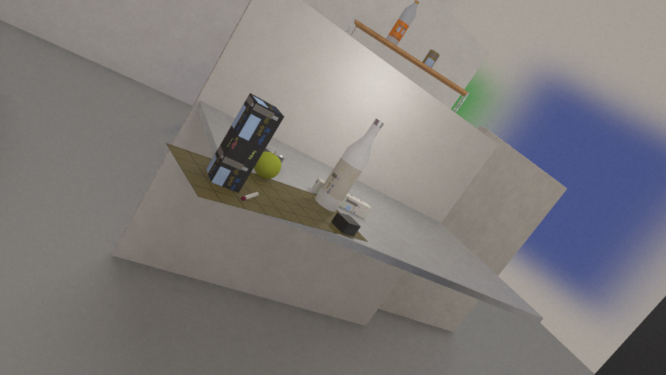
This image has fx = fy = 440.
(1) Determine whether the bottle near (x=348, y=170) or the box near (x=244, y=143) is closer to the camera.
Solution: Looks like the box.
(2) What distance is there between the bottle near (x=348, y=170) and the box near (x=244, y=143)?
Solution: About 40 cm.
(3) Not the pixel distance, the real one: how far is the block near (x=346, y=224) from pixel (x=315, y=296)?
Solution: Close to 117 cm.
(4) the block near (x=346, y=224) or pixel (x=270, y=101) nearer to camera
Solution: Looks like the block near (x=346, y=224).
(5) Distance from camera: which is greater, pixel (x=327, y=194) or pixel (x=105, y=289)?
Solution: Looks like pixel (x=105, y=289).
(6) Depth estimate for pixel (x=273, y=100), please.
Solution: It's about 171 cm away.
